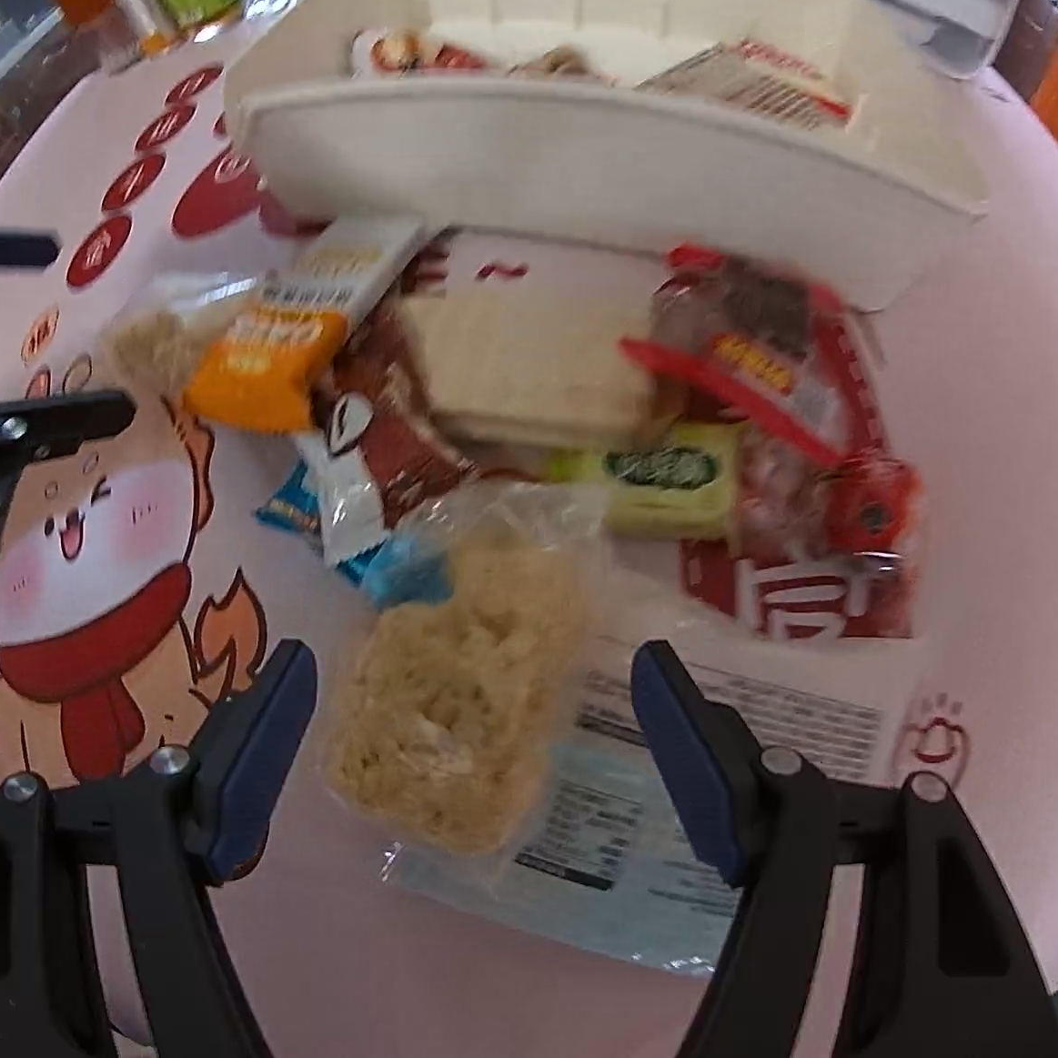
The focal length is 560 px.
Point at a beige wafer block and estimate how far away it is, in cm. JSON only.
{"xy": [514, 366], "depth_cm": 17.5}
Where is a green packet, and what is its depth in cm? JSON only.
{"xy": [676, 488], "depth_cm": 16.4}
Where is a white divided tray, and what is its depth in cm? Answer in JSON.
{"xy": [868, 201], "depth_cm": 12.9}
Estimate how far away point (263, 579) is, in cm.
19.0
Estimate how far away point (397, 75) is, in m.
0.21
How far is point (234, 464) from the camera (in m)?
0.20
